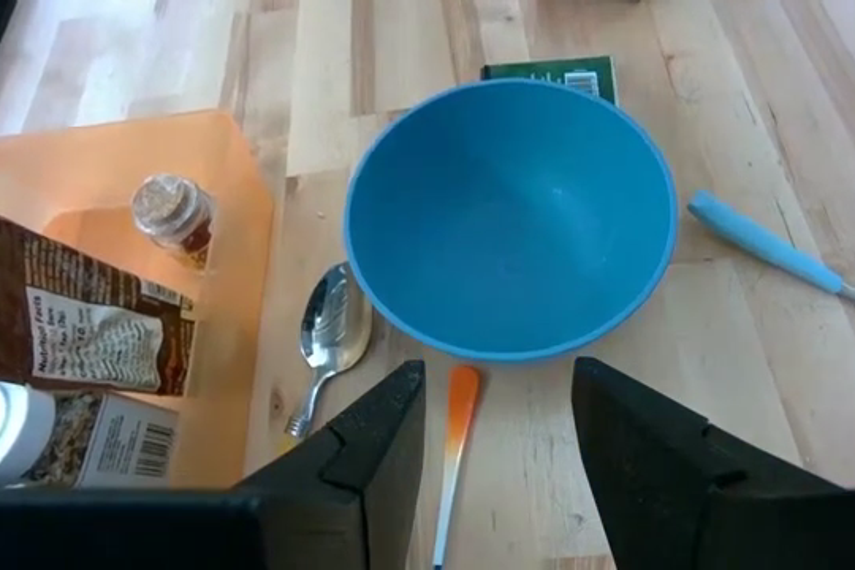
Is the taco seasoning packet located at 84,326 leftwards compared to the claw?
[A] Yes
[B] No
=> [A] Yes
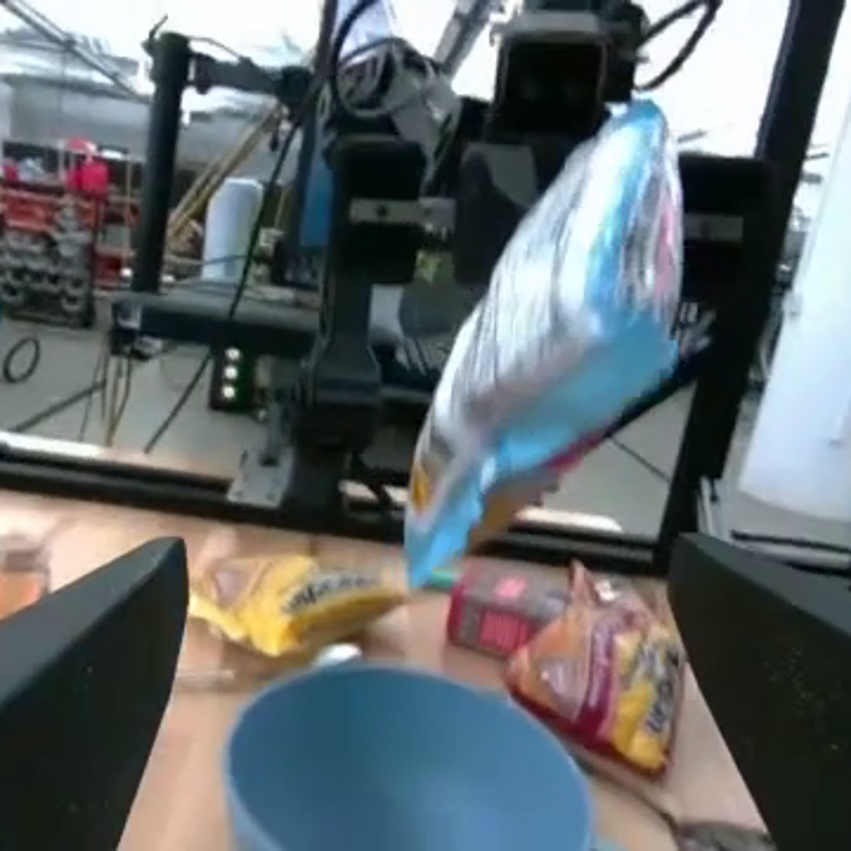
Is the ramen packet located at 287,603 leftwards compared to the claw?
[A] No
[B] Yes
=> [B] Yes
